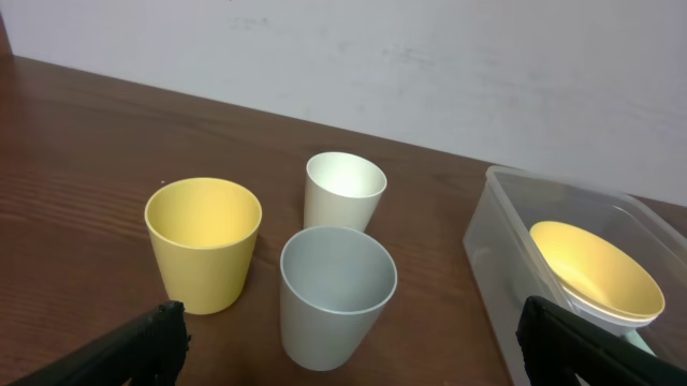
Distance, please: fingertips to the container located at (526, 198). [millimetres] Leave out the unit.
=> 346
In the left-right direction, how far is the yellow bowl located at (599, 273) from the fingers, in millimetres?
=> right: 261
how far forward along the gripper's axis is the yellow bowl located at (599, 273) relative to the finger tips
[millimetres] Leave out the unit.
=> 212
